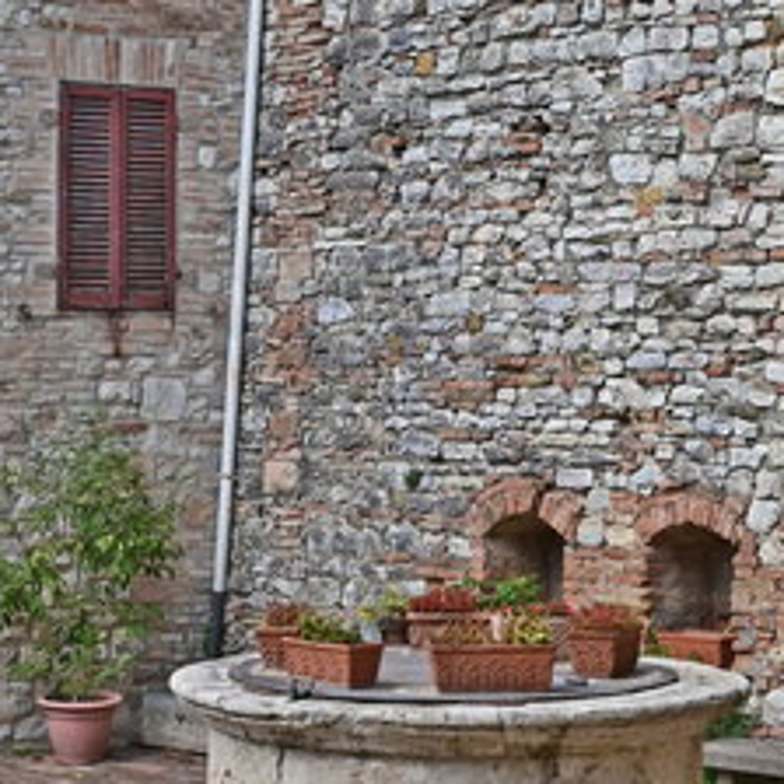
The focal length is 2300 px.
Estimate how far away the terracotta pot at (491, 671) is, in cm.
678.1
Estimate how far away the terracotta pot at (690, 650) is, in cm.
970.7
